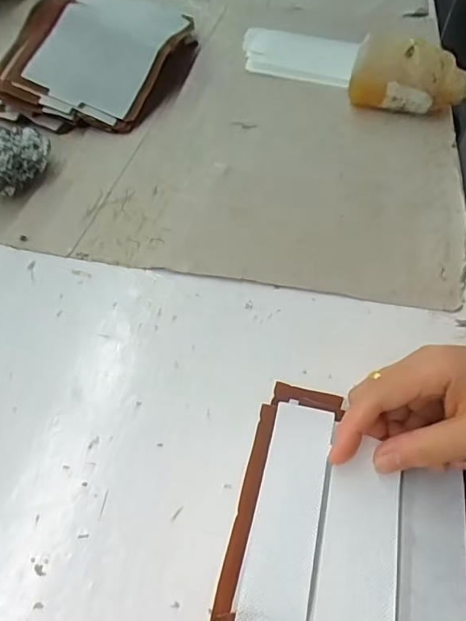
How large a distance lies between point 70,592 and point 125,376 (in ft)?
0.416

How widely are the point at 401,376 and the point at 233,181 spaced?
0.898 feet

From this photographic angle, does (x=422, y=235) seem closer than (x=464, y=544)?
No

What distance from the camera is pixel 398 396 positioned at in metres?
0.238

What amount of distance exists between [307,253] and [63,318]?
0.192 m

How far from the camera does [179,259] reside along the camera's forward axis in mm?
375

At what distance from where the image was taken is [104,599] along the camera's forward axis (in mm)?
219

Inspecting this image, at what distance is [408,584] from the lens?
8.63 inches

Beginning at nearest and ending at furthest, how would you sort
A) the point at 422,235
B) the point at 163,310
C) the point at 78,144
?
the point at 163,310 → the point at 422,235 → the point at 78,144

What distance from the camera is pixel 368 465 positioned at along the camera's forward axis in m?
0.250

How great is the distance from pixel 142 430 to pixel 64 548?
7.5 centimetres

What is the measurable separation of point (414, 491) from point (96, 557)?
17.1 cm

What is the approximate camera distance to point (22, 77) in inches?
18.96

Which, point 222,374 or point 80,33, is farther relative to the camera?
point 80,33

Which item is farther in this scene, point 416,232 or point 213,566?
point 416,232

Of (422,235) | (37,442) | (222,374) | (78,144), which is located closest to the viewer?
(37,442)

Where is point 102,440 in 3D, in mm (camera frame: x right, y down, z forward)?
(-77, 77, 273)

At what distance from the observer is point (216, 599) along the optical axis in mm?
211

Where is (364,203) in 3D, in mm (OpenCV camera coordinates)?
(114, -92, 429)

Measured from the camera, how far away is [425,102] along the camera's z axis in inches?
20.08

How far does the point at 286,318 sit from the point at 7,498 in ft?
0.682

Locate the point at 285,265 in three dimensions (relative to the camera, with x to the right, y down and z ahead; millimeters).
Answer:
(40, -34, 372)

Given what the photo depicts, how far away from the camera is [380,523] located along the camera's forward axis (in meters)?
0.233
